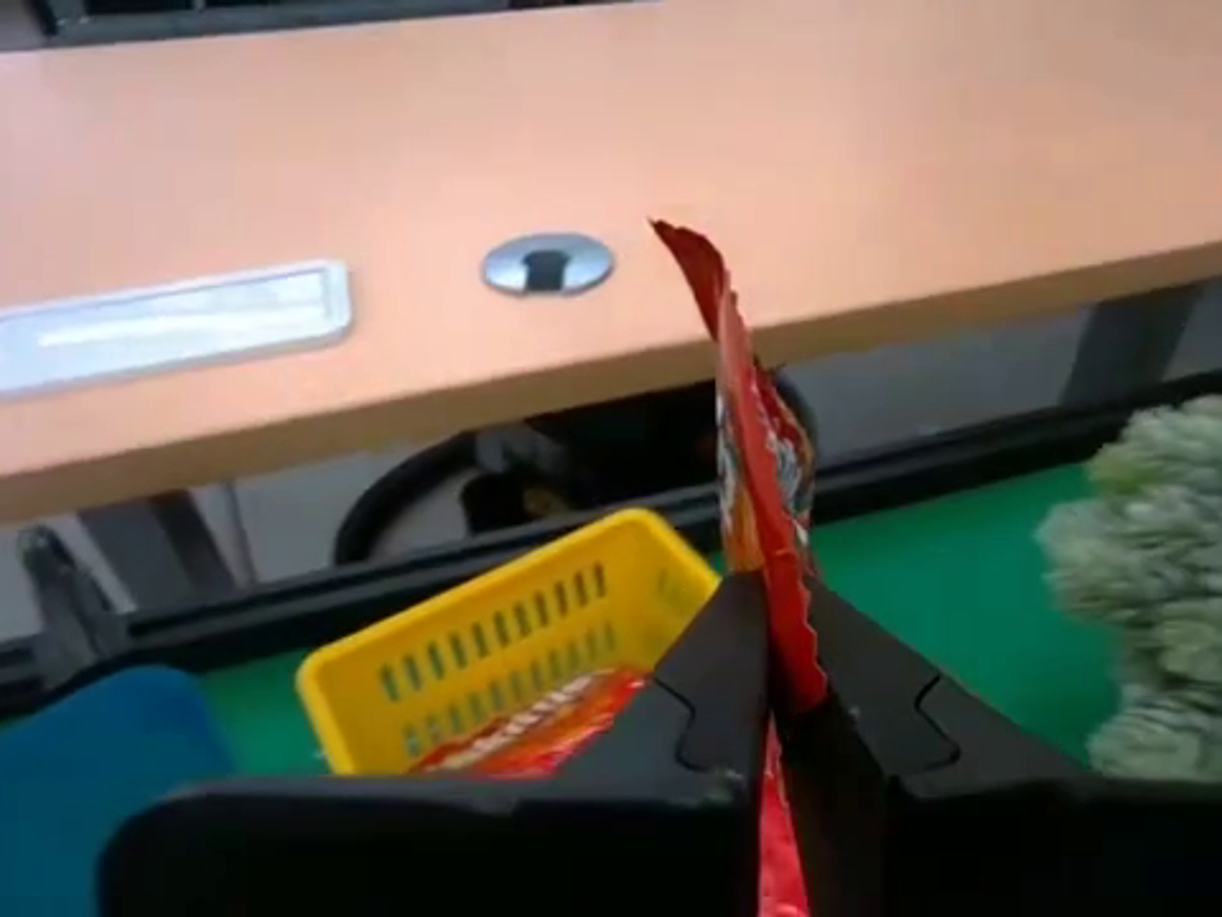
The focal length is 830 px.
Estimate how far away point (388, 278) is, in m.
0.46
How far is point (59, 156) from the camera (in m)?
0.59
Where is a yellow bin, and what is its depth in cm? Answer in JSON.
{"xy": [507, 640], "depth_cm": 25.7}
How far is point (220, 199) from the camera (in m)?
0.54
